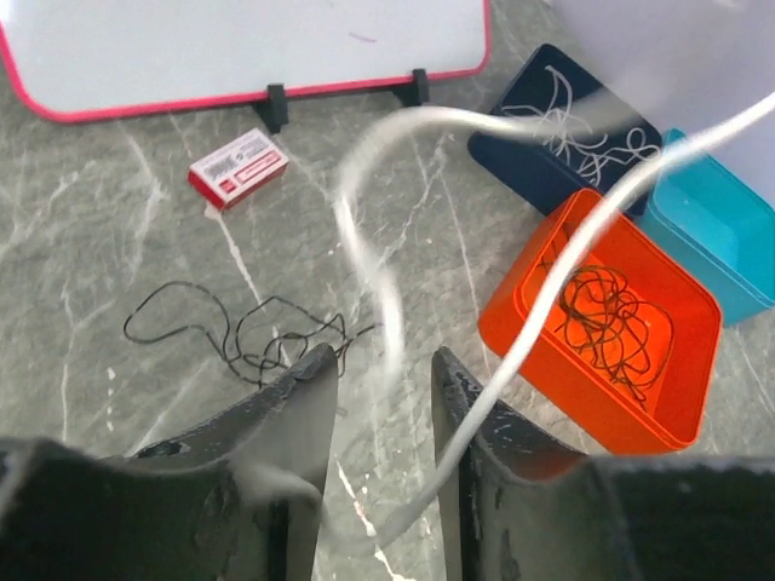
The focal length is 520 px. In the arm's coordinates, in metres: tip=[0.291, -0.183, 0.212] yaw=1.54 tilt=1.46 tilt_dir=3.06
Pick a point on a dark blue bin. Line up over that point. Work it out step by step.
Dark blue bin: pixel (546, 170)
Going straight down, the gripper lands at: (252, 490)
Gap right in the image ≈ 0.222 m
Gap up in the image ≈ 0.307 m
Image right, in the arm's axes = (cos(yaw), sin(yaw)) = (cos(1.54), sin(1.54)) = (0.031, 1.000)
Image up, in the arm's axes = (-sin(yaw), cos(yaw)) = (-1.000, 0.031)
Move = gap right × image right + gap up × image up = 0.222 × (0.031, 1.000) + 0.307 × (-1.000, 0.031) = (-0.300, 0.232) m
New position = tip + move = (0.291, -0.183) + (-0.300, 0.232) = (-0.009, 0.049) m
Length of the move = √((-0.300)² + 0.232²) = 0.379 m
Lined up already (within 0.02 m)? 0.379 ≥ 0.02, so no
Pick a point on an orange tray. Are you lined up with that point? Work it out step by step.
Orange tray: pixel (638, 420)
Going straight down, the gripper lands at: (252, 490)
Gap right in the image ≈ 0.267 m
Gap up in the image ≈ 0.065 m
Image right, in the arm's axes = (cos(yaw), sin(yaw)) = (cos(1.54), sin(1.54)) = (0.031, 1.000)
Image up, in the arm's axes = (-sin(yaw), cos(yaw)) = (-1.000, 0.031)
Move = gap right × image right + gap up × image up = 0.267 × (0.031, 1.000) + 0.065 × (-1.000, 0.031) = (-0.057, 0.269) m
New position = tip + move = (0.291, -0.183) + (-0.057, 0.269) = (0.234, 0.086) m
Length of the move = √((-0.057)² + 0.269²) = 0.275 m
Lined up (within 0.02 m)? 0.275 ≥ 0.02, so no
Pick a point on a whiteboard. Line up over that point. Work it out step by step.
Whiteboard: pixel (104, 57)
Going straight down, the gripper lands at: (252, 490)
Gap right in the image ≈ -0.151 m
Gap up in the image ≈ 0.256 m
Image right, in the arm's axes = (cos(yaw), sin(yaw)) = (cos(1.54), sin(1.54)) = (0.031, 1.000)
Image up, in the arm's axes = (-sin(yaw), cos(yaw)) = (-1.000, 0.031)
Move = gap right × image right + gap up × image up = -0.151 × (0.031, 1.000) + 0.256 × (-1.000, 0.031) = (-0.261, -0.143) m
New position = tip + move = (0.291, -0.183) + (-0.261, -0.143) = (0.030, -0.326) m
Length of the move = √((-0.261)² + (-0.143)²) = 0.298 m
Lined up already (within 0.02 m)? 0.298 ≥ 0.02, so no
